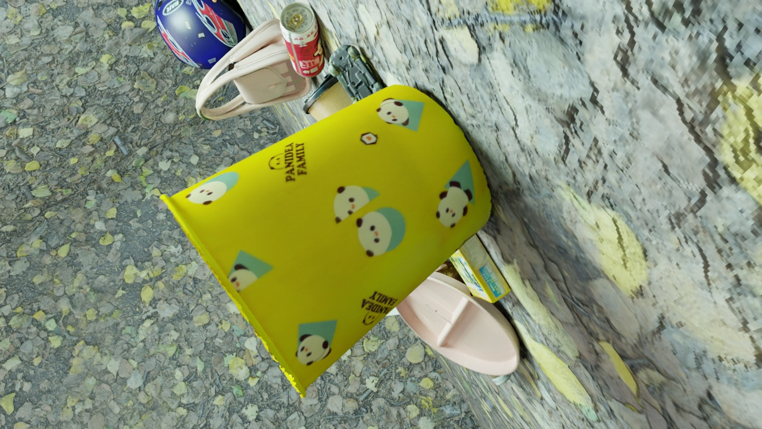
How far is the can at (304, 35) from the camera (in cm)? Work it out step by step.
Endpoints: (293, 2), (311, 77)
True size ≈ 11.7 cm
Apparent size = √((311 − 293)² + (77 − 2)²) = 77 px
Focal length ≈ 550 px
Distance from the camera = focal length × true size / apparent size = 550 × 11.7 / 77 = 83.6 cm
